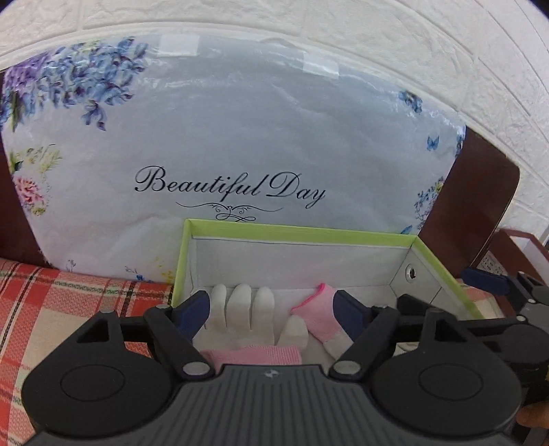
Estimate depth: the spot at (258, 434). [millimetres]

Somewhere near 39 mm.

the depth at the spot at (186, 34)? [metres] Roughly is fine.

Approximately 0.14 m.

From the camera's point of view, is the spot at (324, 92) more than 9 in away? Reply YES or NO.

NO

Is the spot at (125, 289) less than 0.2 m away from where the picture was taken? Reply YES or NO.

NO

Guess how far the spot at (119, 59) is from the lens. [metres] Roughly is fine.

The depth is 0.13 m.

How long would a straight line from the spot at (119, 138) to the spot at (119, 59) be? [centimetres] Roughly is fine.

I get 6 cm.

